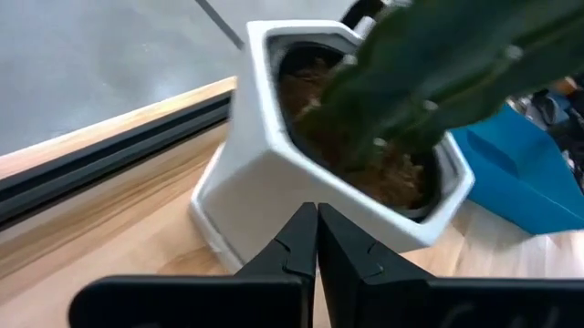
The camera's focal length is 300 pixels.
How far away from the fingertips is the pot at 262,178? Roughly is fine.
3 cm
